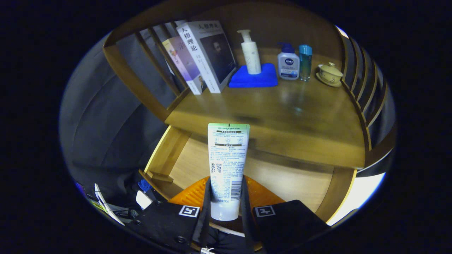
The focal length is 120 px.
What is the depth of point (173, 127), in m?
0.32
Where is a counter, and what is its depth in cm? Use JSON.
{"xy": [282, 109], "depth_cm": 22.7}
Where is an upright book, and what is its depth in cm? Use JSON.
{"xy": [208, 53], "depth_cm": 21.4}
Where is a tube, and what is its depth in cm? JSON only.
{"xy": [226, 169], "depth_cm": 10.8}
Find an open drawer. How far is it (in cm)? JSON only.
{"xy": [273, 173], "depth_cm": 26.8}
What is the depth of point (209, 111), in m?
0.28
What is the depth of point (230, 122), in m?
0.24
